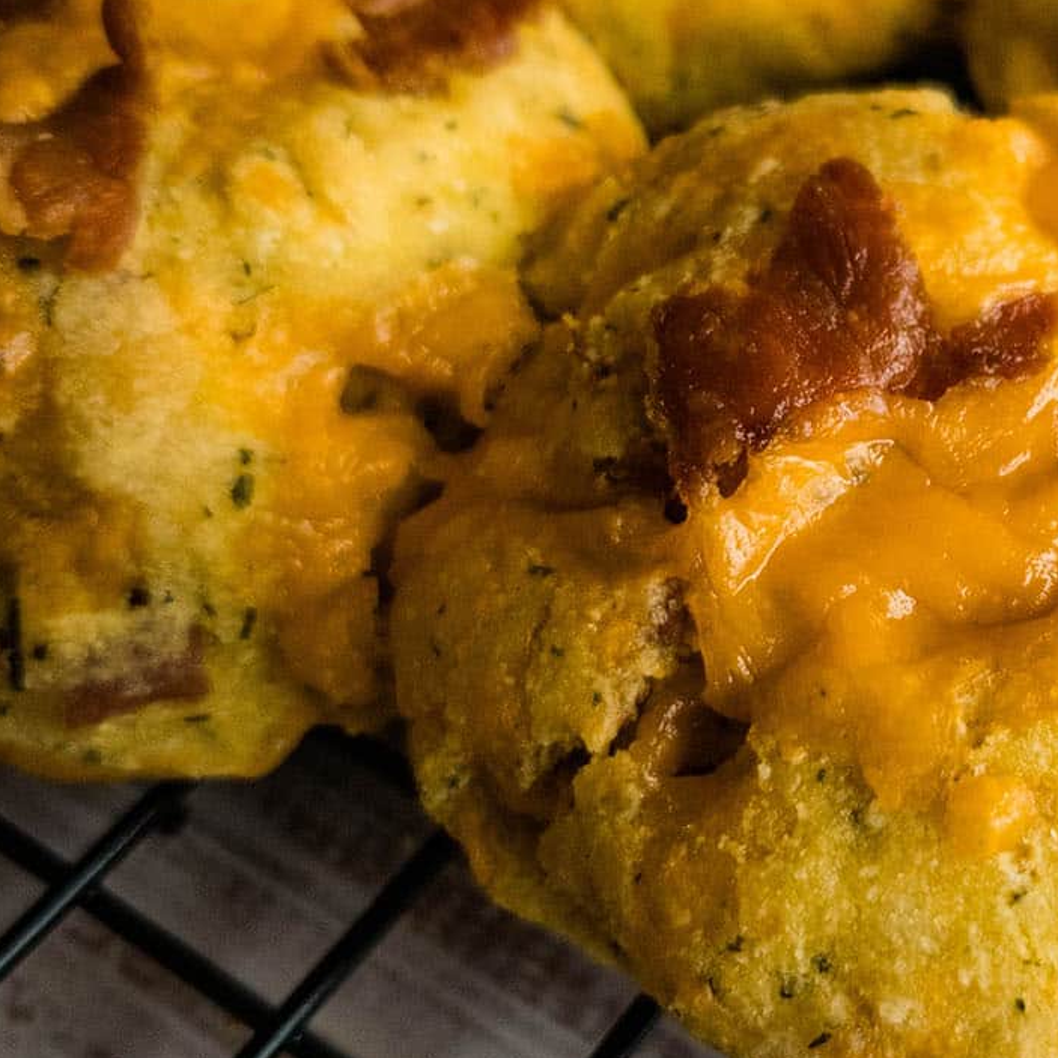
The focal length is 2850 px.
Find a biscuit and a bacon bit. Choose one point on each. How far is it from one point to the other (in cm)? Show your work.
Biscuit: pixel (981, 620), depth ≈ 15.7 cm
Bacon bit: pixel (820, 331), depth ≈ 16.2 cm
Gap across the image ≈ 1.8 cm
Depth gap = 16.2 - 15.7 = 0.5 cm
Straight-line distance = sqrt(gap across the image^2 + depth gap^2) = sqrt(1.8^2 + 0.5^2) = 1.9 cm
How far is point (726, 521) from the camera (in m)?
0.157
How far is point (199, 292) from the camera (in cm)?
17.0
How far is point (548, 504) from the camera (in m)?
0.169
